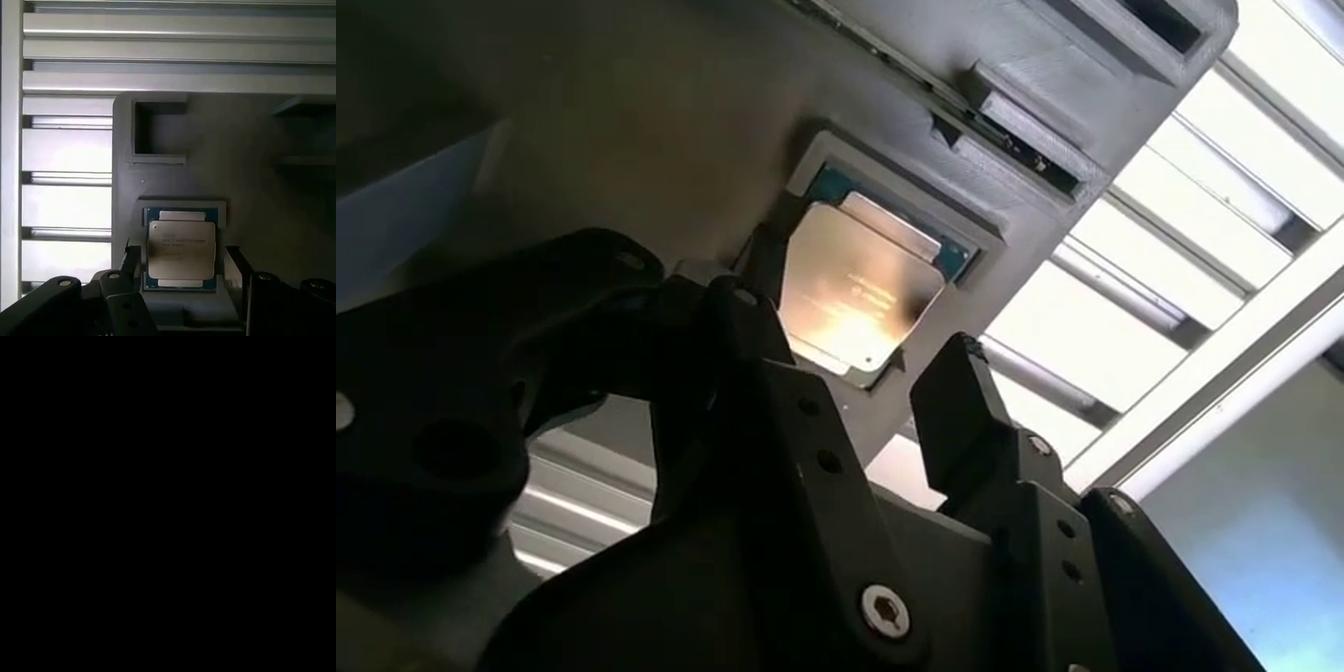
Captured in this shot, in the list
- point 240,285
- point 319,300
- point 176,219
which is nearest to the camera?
point 319,300

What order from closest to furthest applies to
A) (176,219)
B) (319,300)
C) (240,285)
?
(319,300)
(240,285)
(176,219)

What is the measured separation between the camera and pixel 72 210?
0.194 metres

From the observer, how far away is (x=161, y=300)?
0.187m

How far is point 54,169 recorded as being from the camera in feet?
0.633

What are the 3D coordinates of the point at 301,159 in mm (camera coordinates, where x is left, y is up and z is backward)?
(-73, 5, -152)

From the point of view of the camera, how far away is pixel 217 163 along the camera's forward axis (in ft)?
0.614

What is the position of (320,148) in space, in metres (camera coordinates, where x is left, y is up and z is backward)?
(-0.098, 0.012, -0.180)

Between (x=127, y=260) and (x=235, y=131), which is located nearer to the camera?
(x=127, y=260)

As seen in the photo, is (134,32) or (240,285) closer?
(240,285)

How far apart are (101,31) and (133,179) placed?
0.345 ft

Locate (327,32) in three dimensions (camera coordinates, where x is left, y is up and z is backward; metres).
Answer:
(-0.110, 0.093, -0.192)

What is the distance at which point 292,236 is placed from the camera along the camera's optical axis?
0.189 meters

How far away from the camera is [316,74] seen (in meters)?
0.194

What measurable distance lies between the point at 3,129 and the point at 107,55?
9.1 cm

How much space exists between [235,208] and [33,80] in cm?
16.6

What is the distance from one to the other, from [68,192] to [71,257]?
0.155ft

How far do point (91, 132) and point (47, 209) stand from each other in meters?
0.063

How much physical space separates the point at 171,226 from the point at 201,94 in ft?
0.298

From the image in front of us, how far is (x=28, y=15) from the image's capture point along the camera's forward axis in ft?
0.620

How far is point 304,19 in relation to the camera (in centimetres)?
19.2

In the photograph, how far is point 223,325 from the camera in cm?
18.9
